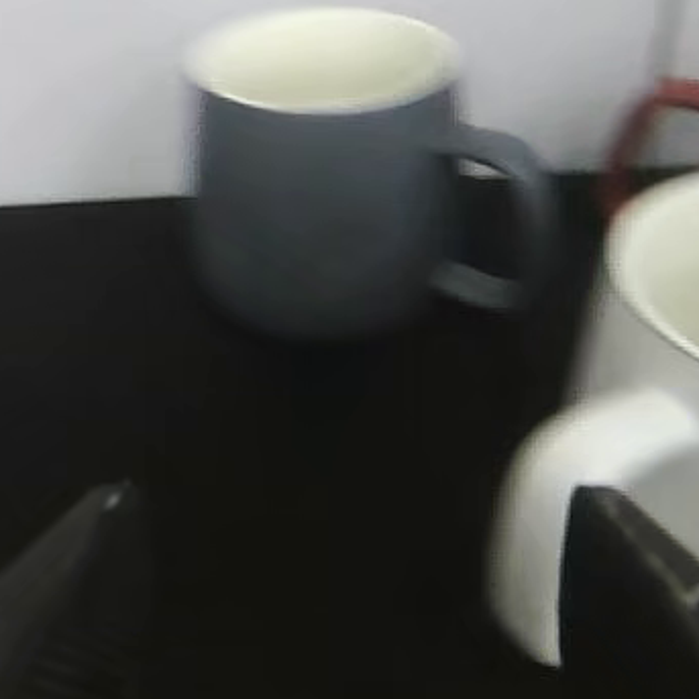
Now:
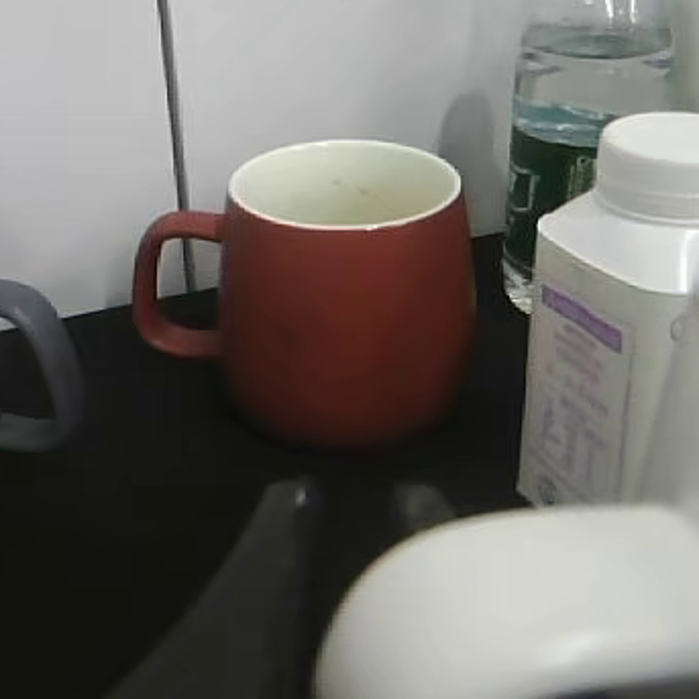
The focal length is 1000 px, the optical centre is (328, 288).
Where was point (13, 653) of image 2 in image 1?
[472, 508]
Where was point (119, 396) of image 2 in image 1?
[572, 267]
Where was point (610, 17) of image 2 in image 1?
out of view
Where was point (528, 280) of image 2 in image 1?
out of view
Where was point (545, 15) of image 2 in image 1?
out of view
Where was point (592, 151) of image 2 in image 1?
out of view
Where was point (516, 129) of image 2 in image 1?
out of view
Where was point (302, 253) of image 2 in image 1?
out of view
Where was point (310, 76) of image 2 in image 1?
out of view
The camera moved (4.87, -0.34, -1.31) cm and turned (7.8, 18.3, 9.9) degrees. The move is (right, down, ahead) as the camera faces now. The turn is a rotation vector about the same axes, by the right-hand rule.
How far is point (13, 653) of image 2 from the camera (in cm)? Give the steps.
Same point in image 1: (472, 508)
Lens distortion: small
Corrected for the turn = (472, 508) rotated by (-7.8, -18.3, -9.9) degrees = (200, 655)
Parallax in x = 200 - 13 = 187 px
Pixels from centre = 200 - 328 = -128 px
Depth = (focal length * move right - pixels from centre * move ahead) / parallax = (1000 * 4.87 - (-128) * (-1.31)) / 187 = (4870 - 167.68) / 187 = 4702.32 / 187 = 25.1 cm
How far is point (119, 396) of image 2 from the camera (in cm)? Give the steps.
Same point in image 1: (572, 267)
Lens distortion: small
Corrected for the turn = (572, 267) rotated by (-7.8, -18.3, -9.9) degrees = (254, 389)
Parallax in x = 254 - 119 = 135 px
Pixels from centre = 254 - 328 = -74 px
Depth = (focal length * move right - pixels from centre * move ahead) / parallax = (1000 * 4.87 - (-74) * (-1.31)) / 135 = (4870 - 96.94) / 135 = 4773.06 / 135 = 35.4 cm
